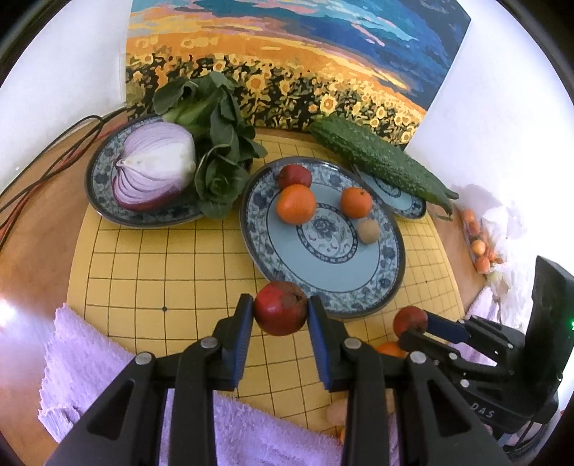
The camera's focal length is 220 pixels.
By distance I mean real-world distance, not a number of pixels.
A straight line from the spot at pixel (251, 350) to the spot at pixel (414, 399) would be 5 inches long.
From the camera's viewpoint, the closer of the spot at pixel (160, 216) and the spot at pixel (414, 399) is the spot at pixel (414, 399).
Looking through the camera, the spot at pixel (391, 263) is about 8 inches away.
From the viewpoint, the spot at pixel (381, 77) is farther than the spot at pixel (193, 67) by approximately 2 inches.
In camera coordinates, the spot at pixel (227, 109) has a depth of 6 inches.
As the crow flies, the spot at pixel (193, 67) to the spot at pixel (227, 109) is 4 inches.
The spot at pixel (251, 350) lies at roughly 6 inches from the camera.
